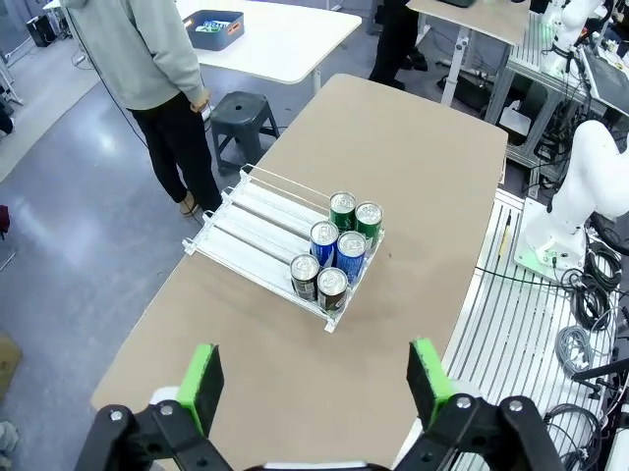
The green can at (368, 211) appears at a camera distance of 65 centimetres.
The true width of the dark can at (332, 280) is 5 centimetres.
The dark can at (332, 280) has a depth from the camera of 60 centimetres.
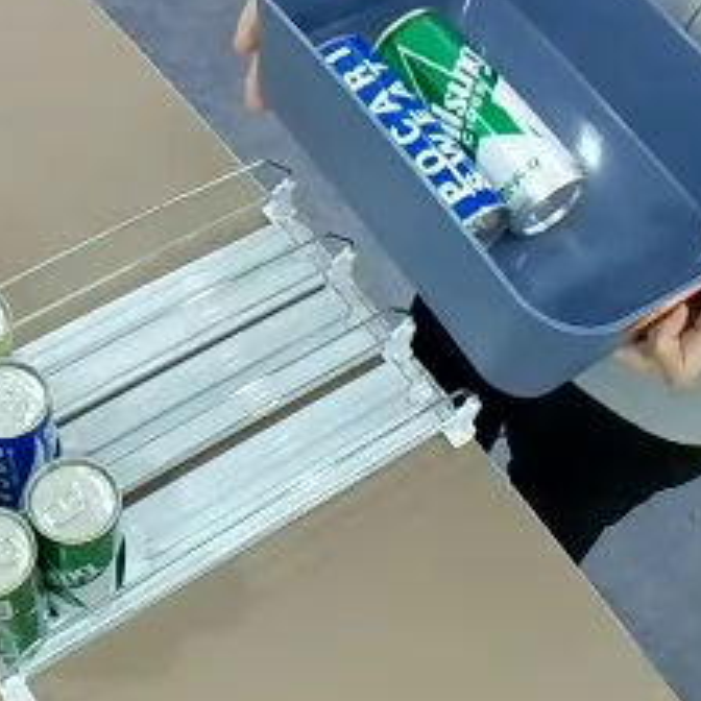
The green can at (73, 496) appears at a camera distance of 61 centimetres.
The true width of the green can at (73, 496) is 5 centimetres.
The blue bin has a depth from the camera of 60 centimetres.
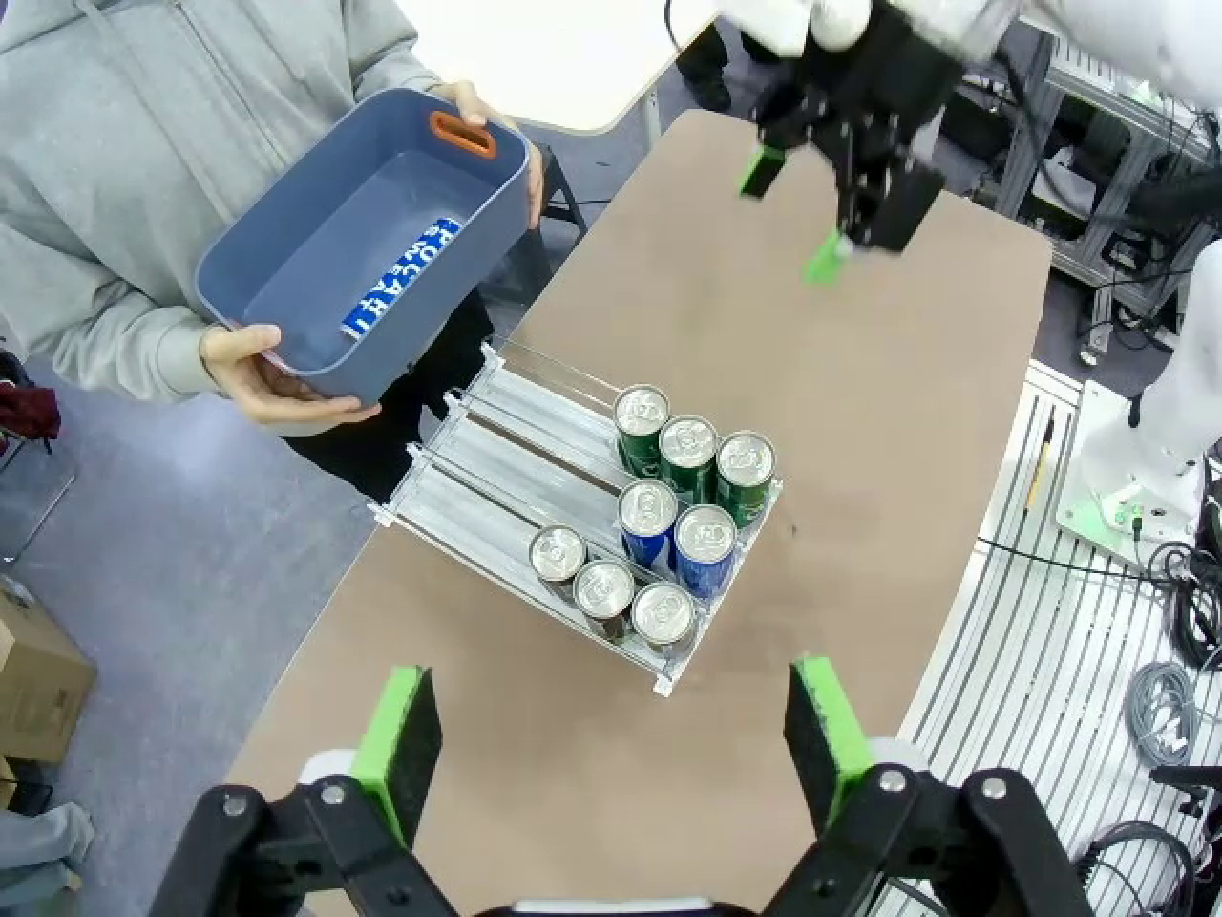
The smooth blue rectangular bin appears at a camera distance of 65 centimetres.
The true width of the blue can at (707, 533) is 5 centimetres.
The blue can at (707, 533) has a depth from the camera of 56 centimetres.
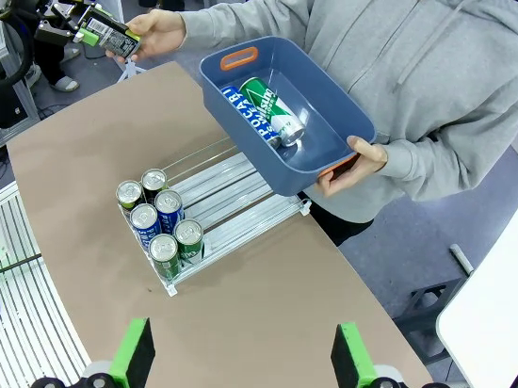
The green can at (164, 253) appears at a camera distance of 59 centimetres.
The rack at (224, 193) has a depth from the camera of 80 centimetres.
